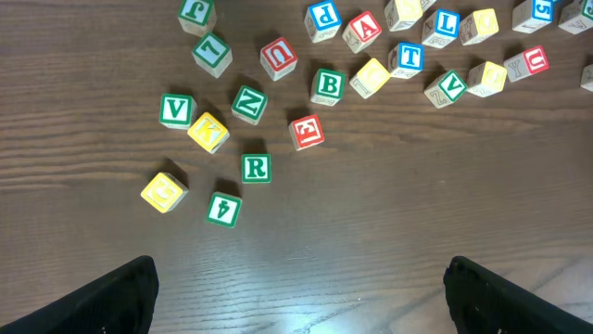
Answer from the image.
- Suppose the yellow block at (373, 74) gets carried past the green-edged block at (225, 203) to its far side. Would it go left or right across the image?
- left
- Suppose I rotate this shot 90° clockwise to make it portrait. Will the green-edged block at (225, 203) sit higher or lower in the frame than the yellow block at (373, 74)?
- higher
